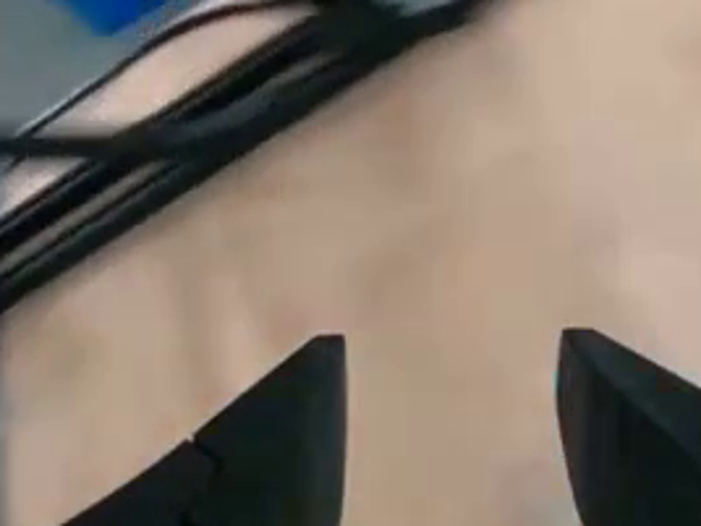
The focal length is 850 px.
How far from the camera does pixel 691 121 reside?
0.446 metres

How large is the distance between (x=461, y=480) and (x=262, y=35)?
36.9 centimetres

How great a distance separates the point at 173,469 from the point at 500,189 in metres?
0.435

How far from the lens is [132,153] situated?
0.575 m

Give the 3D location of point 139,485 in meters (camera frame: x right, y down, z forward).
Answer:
(-0.016, 0.017, 0.067)

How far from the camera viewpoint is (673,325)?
40.6 centimetres

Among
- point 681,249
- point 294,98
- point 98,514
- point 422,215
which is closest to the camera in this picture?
point 98,514

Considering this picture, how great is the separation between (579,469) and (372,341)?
39.0cm

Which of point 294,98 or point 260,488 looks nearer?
point 260,488

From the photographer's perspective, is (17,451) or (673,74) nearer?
(673,74)

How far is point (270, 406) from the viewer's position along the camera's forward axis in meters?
0.082

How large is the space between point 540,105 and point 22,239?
0.406 metres

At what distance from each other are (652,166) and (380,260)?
6.45 inches

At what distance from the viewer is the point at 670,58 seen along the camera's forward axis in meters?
0.468

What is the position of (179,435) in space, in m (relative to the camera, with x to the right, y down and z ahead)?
(-0.105, 0.105, 0.525)

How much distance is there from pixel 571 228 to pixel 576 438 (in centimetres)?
37.2

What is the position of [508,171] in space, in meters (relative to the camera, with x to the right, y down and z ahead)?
(0.092, -0.054, 0.490)

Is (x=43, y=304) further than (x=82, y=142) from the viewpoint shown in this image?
Yes

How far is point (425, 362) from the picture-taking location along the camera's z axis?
1.522 feet

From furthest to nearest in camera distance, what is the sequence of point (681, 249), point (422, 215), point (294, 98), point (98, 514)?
point (294, 98), point (422, 215), point (681, 249), point (98, 514)

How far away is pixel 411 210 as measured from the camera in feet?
1.679

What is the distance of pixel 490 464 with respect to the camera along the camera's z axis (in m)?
0.422

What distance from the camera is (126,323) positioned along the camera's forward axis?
0.588 meters
